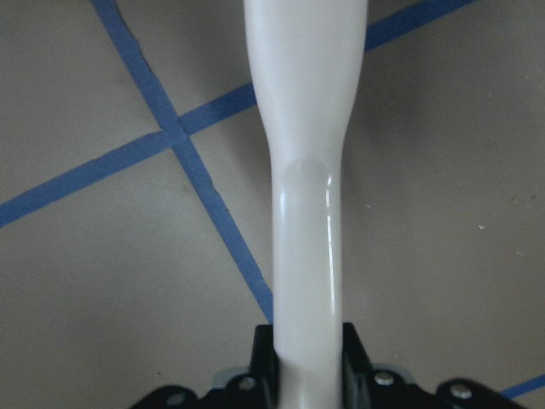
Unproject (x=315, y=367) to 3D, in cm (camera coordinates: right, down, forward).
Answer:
(1.3, 5.2, 12.7)

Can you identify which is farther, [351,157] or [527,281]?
[527,281]

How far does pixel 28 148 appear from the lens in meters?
0.186

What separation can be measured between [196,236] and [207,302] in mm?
40

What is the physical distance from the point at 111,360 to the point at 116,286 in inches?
1.98

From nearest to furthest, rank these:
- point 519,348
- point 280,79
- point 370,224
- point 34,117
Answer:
1. point 280,79
2. point 34,117
3. point 370,224
4. point 519,348

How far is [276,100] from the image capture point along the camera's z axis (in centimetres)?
12.5

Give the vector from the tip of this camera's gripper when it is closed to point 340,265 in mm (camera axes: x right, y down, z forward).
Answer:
(10, -38, -30)

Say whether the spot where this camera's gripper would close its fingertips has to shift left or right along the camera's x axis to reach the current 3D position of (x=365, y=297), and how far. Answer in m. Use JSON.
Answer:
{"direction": "right", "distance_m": 0.040}

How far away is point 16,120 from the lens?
0.181 m

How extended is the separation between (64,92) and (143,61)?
3.9 centimetres

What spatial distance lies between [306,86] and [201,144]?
0.081 metres

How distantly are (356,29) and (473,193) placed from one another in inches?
4.92

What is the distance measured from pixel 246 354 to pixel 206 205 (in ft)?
0.316

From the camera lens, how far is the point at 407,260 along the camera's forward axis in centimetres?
21.8

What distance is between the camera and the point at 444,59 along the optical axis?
7.18 inches

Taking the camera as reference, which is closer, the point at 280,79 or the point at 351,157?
the point at 280,79

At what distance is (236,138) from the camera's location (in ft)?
0.623

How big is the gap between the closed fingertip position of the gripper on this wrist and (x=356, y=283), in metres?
0.072

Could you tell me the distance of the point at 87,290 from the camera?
0.702ft

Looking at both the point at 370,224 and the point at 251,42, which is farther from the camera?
the point at 370,224

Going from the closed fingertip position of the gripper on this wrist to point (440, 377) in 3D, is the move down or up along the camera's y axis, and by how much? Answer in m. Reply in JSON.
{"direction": "down", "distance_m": 0.050}

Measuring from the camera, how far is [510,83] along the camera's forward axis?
188 millimetres

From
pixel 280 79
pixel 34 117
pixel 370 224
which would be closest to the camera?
pixel 280 79

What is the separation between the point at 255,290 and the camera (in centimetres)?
22.0

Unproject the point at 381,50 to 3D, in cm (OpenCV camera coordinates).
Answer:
(4.9, -7.1, 18.0)

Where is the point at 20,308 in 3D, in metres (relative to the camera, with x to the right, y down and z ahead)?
(-0.139, 0.056, 0.216)
